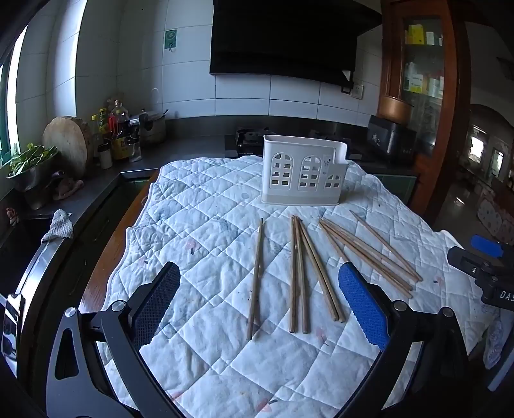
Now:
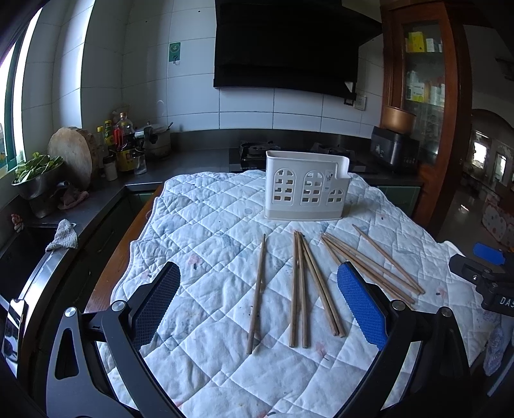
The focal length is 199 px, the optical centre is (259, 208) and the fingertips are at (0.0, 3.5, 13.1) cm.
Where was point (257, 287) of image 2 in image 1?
[255, 271]
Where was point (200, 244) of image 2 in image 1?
[197, 229]
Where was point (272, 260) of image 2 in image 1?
[270, 244]
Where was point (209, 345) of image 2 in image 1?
[208, 332]
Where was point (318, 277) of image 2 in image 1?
[317, 261]
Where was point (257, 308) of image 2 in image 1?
[256, 294]
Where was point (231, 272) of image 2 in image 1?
[229, 257]
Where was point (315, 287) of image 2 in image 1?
[314, 272]
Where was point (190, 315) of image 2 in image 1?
[187, 301]
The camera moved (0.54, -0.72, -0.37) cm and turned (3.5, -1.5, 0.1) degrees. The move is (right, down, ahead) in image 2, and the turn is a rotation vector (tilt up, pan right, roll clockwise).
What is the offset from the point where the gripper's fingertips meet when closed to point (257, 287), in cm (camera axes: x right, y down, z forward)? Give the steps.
Same point in image 1: (255, 271)
Lens distortion: small
Corrected for the turn = (255, 271) rotated by (-3.5, 1.5, -0.1) degrees = (260, 285)
Shift in x = 260 − 257 = 3 px, too small to triangulate
Depth ≈ 27.3 cm
Right of the camera ≈ -0.3 cm
Down from the camera ≈ 11.5 cm
Offset = (right, down, depth) − fingertips = (-0.3, 11.5, 27.3) − (0.0, 3.5, 13.1) = (-0.3, 8.0, 14.2) cm
Between the fingers? no
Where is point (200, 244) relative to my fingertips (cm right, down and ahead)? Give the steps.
Same point in image 1: (197, 229)
Lens distortion: small
Corrected for the turn = (197, 229) rotated by (-3.5, 1.5, -0.1) degrees = (202, 241)
Shift in y = 241 − 244 = -3 px, too small to triangulate
Depth ≈ 36.1 cm
Right of the camera ≈ -11.2 cm
Down from the camera ≈ 7.0 cm
Offset = (right, down, depth) − fingertips = (-11.2, 7.0, 36.1) − (0.0, 3.5, 13.1) = (-11.2, 3.5, 23.0) cm
Between the fingers? no
